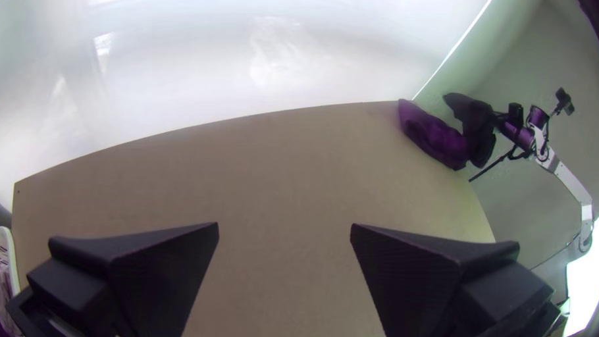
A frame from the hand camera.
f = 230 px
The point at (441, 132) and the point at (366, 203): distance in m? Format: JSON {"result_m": 0.394}
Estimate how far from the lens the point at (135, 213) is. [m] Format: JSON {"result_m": 0.276}
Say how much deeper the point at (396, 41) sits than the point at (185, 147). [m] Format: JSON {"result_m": 0.242}
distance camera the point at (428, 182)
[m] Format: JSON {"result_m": 0.535}
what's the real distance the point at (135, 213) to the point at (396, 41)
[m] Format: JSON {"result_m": 0.810}
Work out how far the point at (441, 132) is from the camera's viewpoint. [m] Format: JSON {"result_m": 0.598}
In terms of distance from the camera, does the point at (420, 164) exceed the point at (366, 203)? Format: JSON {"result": true}
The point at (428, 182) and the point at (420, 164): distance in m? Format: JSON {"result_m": 0.054}
